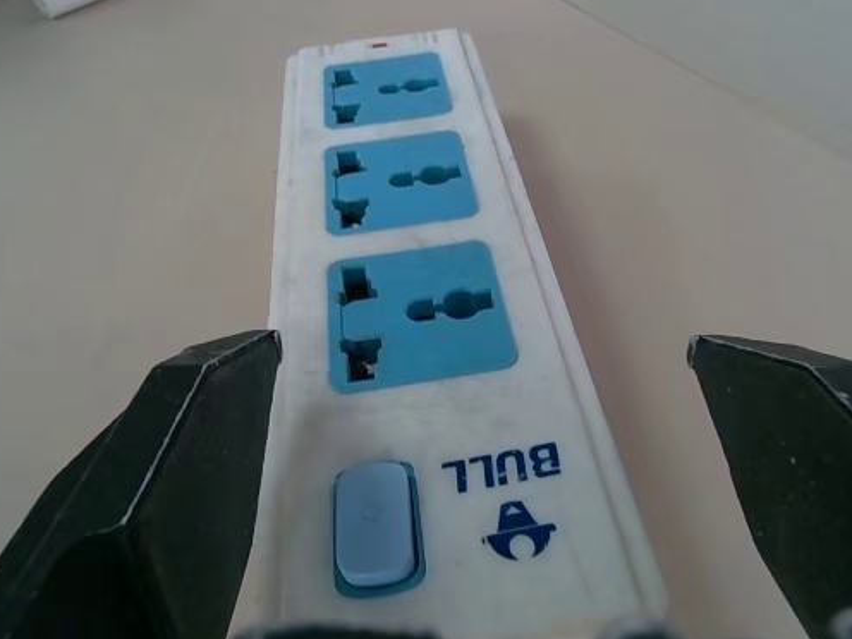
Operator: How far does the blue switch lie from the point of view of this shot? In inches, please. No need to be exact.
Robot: The blue switch sits about 4 in away.
